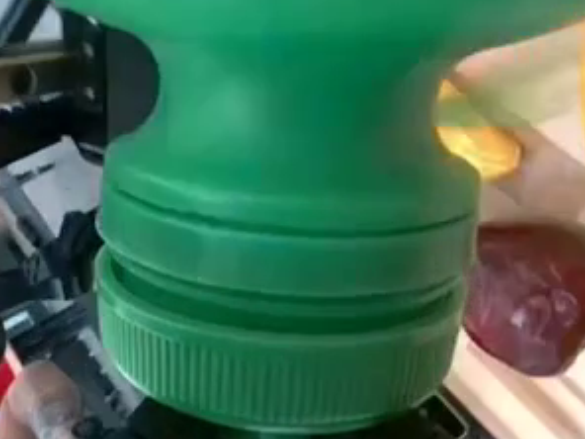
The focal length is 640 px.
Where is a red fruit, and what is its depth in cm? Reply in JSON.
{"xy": [550, 271], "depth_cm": 29.9}
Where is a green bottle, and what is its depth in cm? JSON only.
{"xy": [291, 198], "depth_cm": 6.5}
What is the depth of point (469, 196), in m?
0.07
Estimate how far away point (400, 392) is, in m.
0.07
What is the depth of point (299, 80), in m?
0.06
